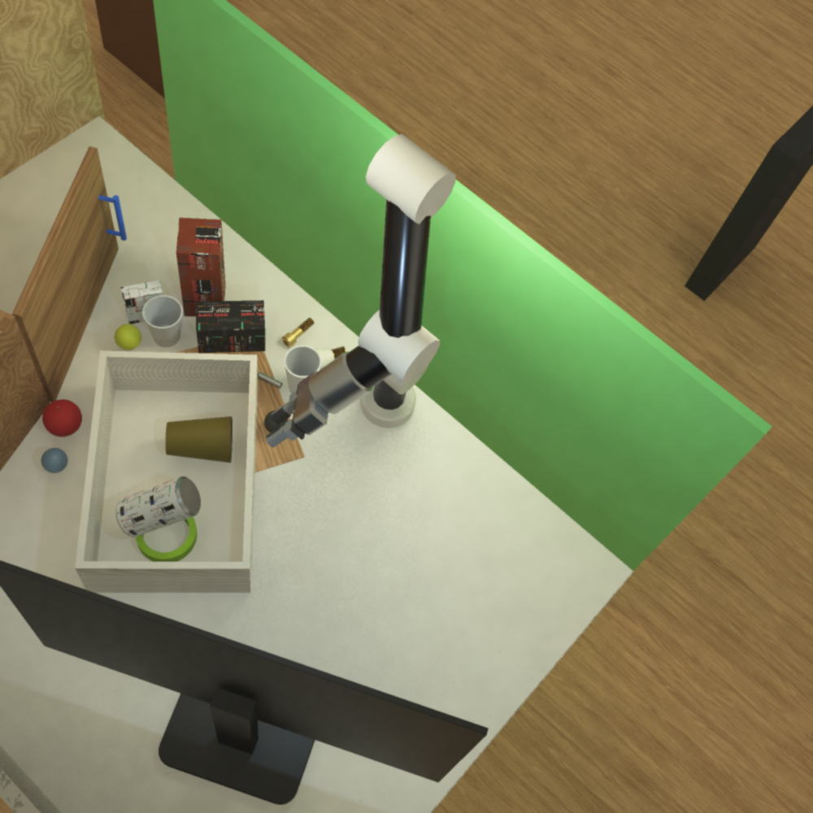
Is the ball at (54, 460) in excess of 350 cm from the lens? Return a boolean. false
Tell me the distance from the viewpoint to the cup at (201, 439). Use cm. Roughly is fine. 173 cm
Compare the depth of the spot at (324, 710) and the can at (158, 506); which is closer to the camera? the spot at (324, 710)
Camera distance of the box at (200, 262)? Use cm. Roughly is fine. 177 cm
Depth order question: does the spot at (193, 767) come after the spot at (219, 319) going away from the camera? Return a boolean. false
